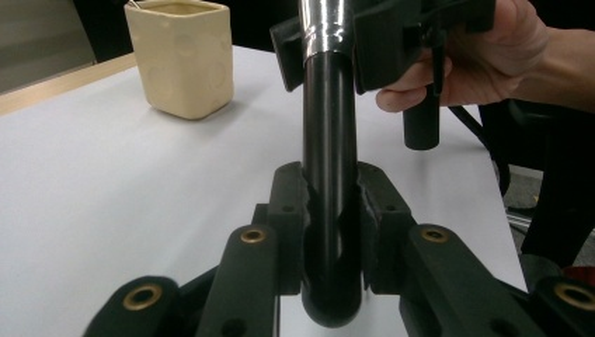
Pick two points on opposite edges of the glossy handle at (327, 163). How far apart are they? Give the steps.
Actual span ~ 1.5 cm
Endpoints: (302, 163), (355, 163)
Span in the image = 355 - 302 = 53 px
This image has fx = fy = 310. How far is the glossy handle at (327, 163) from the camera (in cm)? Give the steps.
Depth = focal length * actual span / span in the image = 310 * 1.5 / 53 = 8.8 cm
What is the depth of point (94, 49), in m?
1.178
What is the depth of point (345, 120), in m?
0.089
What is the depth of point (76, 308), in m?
0.166
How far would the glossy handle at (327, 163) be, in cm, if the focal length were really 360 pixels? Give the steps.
Depth = focal length * actual span / span in the image = 360 * 1.5 / 53 = 10.2 cm
